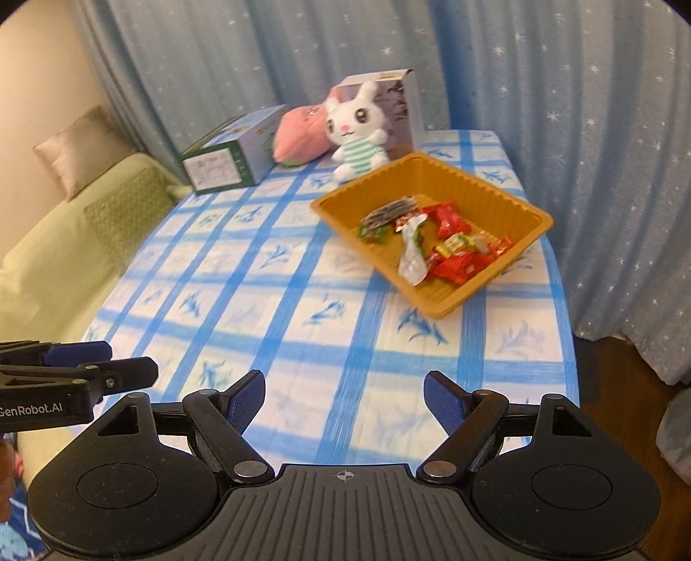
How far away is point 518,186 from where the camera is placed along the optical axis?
494 mm

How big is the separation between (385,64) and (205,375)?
2.516 ft

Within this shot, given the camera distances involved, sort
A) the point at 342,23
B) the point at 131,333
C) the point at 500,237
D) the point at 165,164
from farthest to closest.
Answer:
1. the point at 165,164
2. the point at 342,23
3. the point at 131,333
4. the point at 500,237

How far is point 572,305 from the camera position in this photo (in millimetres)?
925

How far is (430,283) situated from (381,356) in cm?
11.7

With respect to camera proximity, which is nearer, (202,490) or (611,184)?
(202,490)

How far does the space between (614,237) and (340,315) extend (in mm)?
851

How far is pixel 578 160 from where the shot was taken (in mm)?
568

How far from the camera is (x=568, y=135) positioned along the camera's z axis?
55.7 cm

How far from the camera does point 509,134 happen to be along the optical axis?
2.167ft

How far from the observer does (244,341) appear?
0.410 metres

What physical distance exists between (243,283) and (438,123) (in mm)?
634

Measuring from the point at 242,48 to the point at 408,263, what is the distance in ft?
3.004

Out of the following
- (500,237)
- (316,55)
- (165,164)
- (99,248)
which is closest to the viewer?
(500,237)

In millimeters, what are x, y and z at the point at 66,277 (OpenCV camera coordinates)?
(-1255, -97, 1067)

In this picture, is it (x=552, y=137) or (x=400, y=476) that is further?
(x=552, y=137)

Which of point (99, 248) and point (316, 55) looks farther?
point (99, 248)

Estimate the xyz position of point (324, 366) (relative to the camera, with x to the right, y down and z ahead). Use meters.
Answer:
(-0.021, 0.076, 0.359)

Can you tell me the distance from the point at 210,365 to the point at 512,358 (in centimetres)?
36.6

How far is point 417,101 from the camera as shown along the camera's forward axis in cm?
60.2

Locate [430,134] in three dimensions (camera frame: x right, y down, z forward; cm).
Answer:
(21.5, -40.8, 71.1)

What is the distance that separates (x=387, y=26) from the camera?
1.779 feet

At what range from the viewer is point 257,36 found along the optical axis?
738mm
